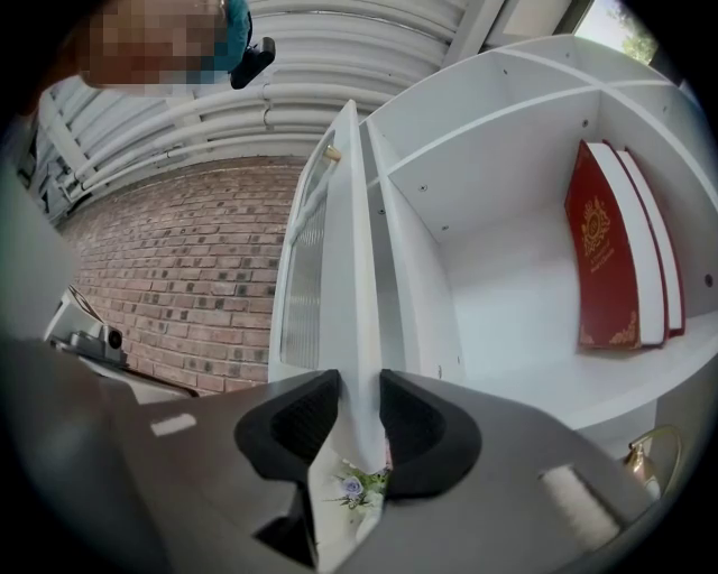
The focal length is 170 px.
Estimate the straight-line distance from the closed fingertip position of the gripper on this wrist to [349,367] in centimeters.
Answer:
0.4

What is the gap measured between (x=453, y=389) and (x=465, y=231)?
37.4 centimetres

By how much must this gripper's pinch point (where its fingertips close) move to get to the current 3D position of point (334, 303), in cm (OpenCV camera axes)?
(-1.2, -4.0, 2.5)

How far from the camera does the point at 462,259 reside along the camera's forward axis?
0.340 meters

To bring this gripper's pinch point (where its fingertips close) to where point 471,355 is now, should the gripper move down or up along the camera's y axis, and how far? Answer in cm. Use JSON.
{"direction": "down", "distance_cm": 8.6}

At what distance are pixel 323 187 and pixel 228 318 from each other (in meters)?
0.590

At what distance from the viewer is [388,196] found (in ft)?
0.695

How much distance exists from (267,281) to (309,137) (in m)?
0.951

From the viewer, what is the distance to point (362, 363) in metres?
0.106

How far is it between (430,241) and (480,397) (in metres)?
0.303

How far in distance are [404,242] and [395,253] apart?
18 mm

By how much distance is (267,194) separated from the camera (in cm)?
77.4

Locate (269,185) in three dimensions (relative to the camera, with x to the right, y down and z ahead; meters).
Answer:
(-0.495, -0.562, 0.802)

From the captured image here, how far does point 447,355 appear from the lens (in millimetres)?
204

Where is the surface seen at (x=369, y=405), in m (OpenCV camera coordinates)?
(0.007, 0.079, 0.099)

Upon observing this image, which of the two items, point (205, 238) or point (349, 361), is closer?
point (349, 361)

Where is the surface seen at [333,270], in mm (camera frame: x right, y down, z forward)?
(-21, -13, 140)

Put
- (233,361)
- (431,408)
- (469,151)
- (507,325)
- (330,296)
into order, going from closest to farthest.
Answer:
(431,408), (330,296), (469,151), (507,325), (233,361)

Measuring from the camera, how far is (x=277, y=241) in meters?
0.680

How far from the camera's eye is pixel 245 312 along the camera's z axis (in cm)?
54.9

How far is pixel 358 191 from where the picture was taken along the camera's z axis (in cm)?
14.5

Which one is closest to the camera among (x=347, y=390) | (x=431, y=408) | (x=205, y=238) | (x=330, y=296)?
(x=431, y=408)

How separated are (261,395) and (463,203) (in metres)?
0.371

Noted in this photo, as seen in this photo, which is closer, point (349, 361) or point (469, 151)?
point (349, 361)

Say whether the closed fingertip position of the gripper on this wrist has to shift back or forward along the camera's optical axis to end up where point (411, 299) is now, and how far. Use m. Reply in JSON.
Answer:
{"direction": "forward", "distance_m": 0.051}

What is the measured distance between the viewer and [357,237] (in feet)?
0.429

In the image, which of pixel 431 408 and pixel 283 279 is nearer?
pixel 431 408
